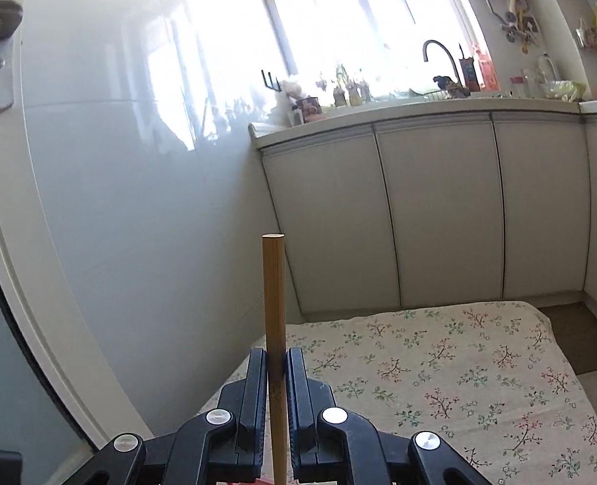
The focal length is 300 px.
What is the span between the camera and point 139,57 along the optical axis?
20.90 inches

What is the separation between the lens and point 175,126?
2.103 ft

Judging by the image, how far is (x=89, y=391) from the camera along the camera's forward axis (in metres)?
0.246

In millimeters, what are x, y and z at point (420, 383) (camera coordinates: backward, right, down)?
(-400, 193, 210)

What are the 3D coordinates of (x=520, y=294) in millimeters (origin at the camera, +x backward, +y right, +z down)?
(-883, 828, 159)

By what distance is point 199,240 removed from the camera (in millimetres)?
684

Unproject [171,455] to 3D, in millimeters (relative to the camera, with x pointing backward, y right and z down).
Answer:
(-52, -29, 48)

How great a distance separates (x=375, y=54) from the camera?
1.360m

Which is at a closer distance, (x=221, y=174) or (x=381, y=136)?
(x=221, y=174)

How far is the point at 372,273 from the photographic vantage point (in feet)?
3.440

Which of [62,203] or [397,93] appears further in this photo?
[397,93]

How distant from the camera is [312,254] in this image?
1.098m

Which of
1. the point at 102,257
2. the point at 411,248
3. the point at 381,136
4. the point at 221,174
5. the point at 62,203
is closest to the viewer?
the point at 62,203

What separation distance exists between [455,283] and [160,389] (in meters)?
0.963

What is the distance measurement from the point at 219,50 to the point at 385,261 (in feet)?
3.081

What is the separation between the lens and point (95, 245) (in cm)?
41.6

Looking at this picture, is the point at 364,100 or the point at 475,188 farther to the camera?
the point at 364,100

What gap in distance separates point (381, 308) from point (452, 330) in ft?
1.960

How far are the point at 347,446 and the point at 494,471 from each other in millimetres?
336

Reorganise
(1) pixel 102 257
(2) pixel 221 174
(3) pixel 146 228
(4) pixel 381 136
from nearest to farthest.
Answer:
1. (1) pixel 102 257
2. (3) pixel 146 228
3. (2) pixel 221 174
4. (4) pixel 381 136

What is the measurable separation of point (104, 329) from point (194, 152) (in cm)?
47.7

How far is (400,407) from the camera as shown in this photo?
36.5 cm

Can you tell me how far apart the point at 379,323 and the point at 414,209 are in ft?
1.655
